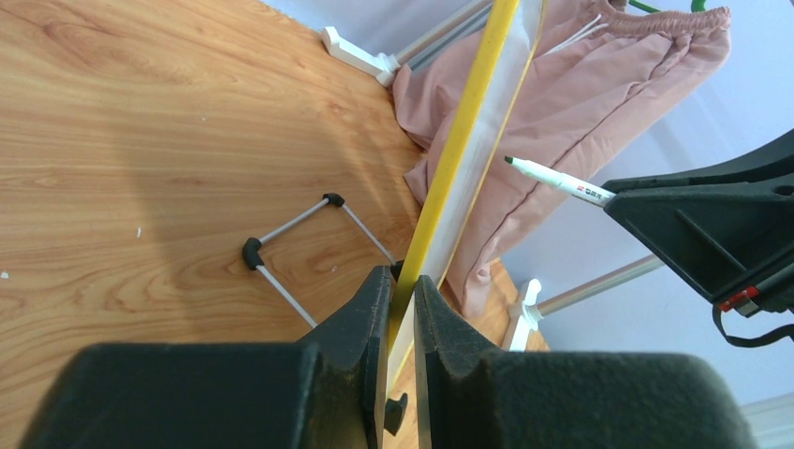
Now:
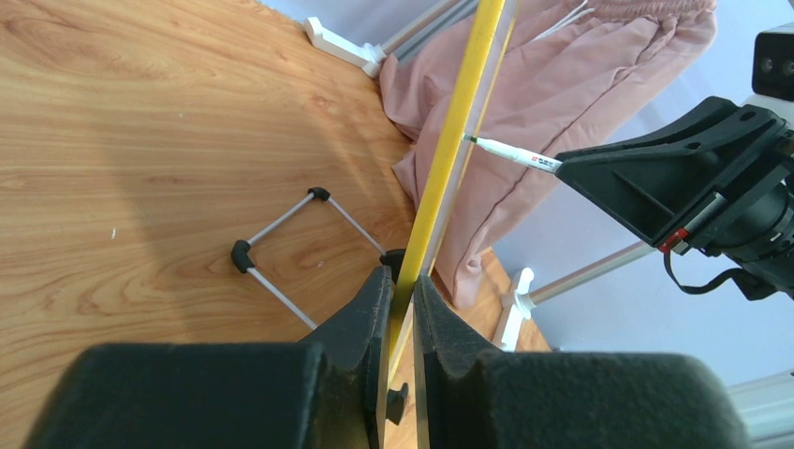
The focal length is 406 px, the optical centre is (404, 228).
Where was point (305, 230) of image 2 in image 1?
[320, 235]
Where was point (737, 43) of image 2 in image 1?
[750, 64]
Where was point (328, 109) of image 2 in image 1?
[342, 117]
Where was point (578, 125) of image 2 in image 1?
[591, 139]
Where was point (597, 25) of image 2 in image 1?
[611, 40]
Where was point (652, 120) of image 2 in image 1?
[663, 135]
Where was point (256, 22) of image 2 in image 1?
[275, 31]
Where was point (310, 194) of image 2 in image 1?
[325, 199]
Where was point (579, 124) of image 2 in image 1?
[592, 138]
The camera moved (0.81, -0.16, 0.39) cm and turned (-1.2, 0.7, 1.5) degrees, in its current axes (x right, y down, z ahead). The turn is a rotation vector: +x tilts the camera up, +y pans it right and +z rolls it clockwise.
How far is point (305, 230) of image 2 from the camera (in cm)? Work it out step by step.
In image 1: (320, 235)
Lens distortion: small
Without the rotation = (320, 235) rotated by (1.2, -0.7, -1.5) degrees = (315, 229)
Shift in x = 315 - 305 = 10 px
Pixels from centre = 315 - 404 = -89 px
Depth = (focal length * move right - pixels from centre * move ahead) / shift = (406 * 0.81 - (-89) * 0.39) / 10 = (328.86 - (-34.71)) / 10 = 363.57 / 10 = 36.4 cm
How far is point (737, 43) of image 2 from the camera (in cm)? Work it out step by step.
In image 1: (750, 64)
Lens distortion: small
Without the rotation = (750, 64) rotated by (1.2, -0.7, -1.5) degrees = (740, 47)
Shift in y = 47 - 43 = 4 px, too small to triangulate
Depth by eye: about 66.2 cm
